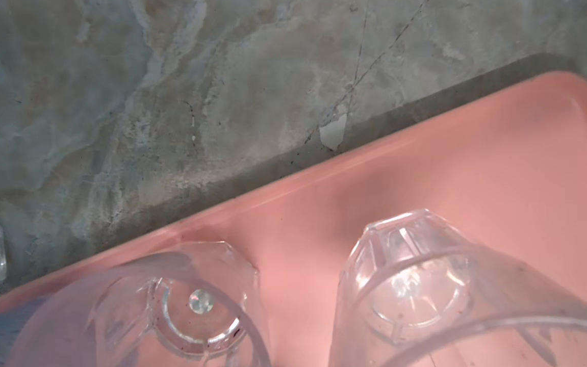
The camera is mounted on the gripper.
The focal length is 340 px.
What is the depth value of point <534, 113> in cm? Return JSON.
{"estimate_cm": 20.3}
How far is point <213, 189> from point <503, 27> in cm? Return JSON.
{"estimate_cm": 20.0}
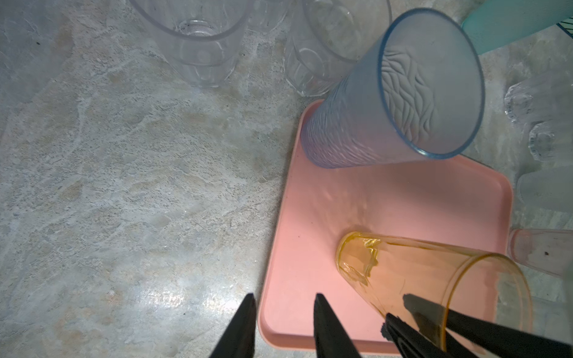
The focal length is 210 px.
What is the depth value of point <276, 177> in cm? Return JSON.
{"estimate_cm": 23.7}
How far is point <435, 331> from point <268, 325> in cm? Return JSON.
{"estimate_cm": 16.5}
